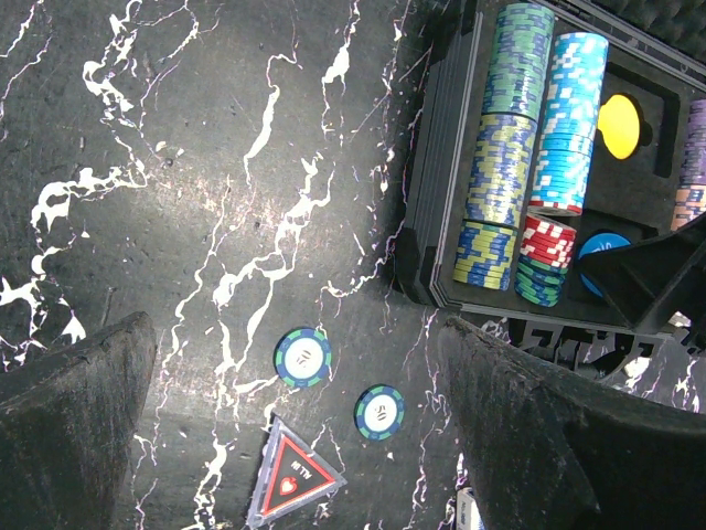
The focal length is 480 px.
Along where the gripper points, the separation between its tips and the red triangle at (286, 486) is 0.8 cm.
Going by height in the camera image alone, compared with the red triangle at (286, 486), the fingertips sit higher.
